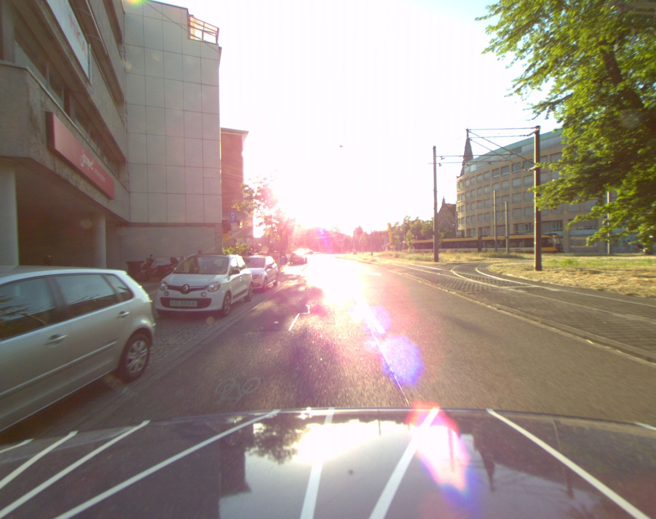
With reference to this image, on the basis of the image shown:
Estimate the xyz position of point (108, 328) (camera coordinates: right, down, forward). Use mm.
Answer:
(-2458, 771, 3497)

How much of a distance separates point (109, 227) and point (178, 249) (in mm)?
4186

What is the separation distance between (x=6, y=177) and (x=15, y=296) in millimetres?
6668

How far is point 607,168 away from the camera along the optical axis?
11258 mm

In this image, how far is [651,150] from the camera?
9.12m

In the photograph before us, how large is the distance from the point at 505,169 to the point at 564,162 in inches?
2793

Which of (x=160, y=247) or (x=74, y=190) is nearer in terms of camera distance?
(x=74, y=190)

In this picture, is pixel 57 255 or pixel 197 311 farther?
pixel 57 255

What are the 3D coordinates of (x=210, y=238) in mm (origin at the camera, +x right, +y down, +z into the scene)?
(-8285, -1480, 21755)

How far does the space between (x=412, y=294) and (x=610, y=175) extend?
7.89m

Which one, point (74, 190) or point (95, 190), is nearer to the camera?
point (74, 190)

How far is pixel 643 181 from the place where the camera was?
11.1 m

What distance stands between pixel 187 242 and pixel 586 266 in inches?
948

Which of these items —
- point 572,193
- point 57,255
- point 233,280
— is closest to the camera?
point 233,280

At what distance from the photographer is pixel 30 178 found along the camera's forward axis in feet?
26.1

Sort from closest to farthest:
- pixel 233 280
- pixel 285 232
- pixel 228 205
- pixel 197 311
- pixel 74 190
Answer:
1. pixel 197 311
2. pixel 233 280
3. pixel 74 190
4. pixel 285 232
5. pixel 228 205

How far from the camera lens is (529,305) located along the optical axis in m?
8.31

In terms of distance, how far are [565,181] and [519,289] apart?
468 centimetres

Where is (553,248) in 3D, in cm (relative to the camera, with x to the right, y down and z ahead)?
(3450, -165, 4679)

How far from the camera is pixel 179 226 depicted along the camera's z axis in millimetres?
21298

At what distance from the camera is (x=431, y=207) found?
29722mm

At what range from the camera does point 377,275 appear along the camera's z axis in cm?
1881

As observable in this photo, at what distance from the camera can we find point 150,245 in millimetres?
20586
